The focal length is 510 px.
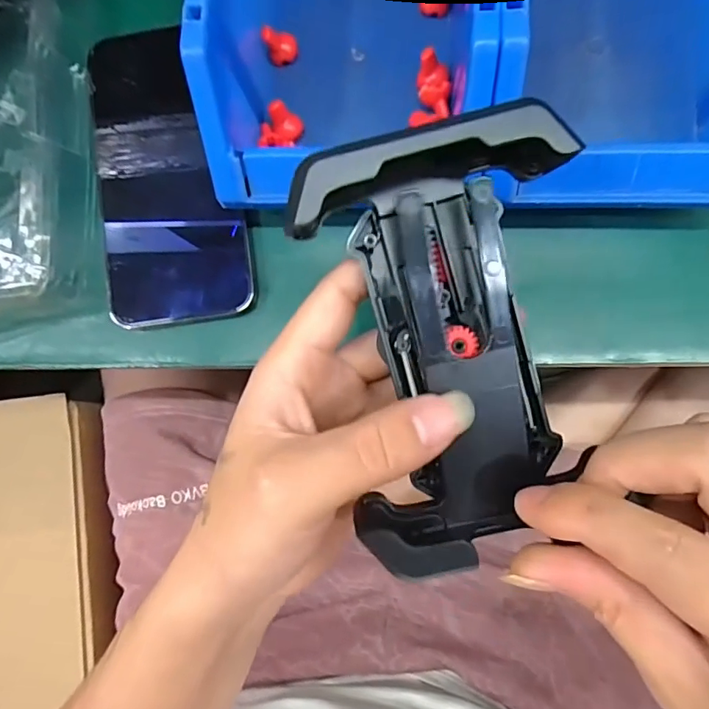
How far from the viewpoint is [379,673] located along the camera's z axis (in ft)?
1.13

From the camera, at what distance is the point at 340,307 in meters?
0.18

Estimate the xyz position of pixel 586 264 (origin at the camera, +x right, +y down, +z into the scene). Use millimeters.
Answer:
(114, -44, 250)

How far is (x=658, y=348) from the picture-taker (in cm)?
24.5

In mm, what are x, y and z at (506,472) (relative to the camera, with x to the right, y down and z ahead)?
(51, 40, 173)

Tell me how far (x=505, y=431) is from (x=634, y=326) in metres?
0.12

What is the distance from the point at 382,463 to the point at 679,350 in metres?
0.18

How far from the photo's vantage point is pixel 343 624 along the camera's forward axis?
14.94 inches

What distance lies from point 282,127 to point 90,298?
133 millimetres

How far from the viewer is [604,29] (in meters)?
0.26

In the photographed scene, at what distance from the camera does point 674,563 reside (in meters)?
0.12

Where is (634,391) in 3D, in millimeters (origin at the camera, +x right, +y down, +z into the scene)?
(249, 33, 454)

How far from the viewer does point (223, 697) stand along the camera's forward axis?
0.698ft

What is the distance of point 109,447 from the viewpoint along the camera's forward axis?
45.9 centimetres

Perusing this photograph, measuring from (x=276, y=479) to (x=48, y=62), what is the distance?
0.26 meters

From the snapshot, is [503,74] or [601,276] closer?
[503,74]

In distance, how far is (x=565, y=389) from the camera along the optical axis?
0.45 metres

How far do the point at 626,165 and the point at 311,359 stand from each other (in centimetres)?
15.7

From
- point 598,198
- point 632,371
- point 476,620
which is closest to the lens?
point 598,198

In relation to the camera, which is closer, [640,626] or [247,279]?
[640,626]

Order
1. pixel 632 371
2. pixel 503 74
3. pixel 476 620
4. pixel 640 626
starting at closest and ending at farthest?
1. pixel 640 626
2. pixel 503 74
3. pixel 476 620
4. pixel 632 371

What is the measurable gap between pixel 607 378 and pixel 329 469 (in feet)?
1.27

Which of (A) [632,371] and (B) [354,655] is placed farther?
(A) [632,371]
